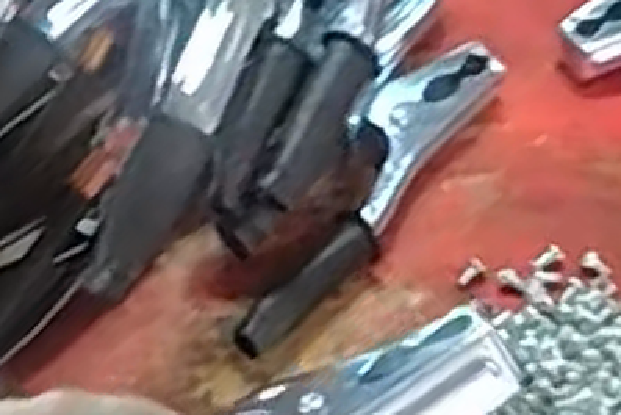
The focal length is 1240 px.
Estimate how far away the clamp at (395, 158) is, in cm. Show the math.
Endpoints: (472, 42), (243, 353)
Real size: about 14.3 cm
Size in the image = sqrt((472 - 243)^2 + (353 - 42)^2) = 386 px
Distance from the camera = focal length * real size / size in the image = 1240 * 14.3 / 386 = 45.9 cm
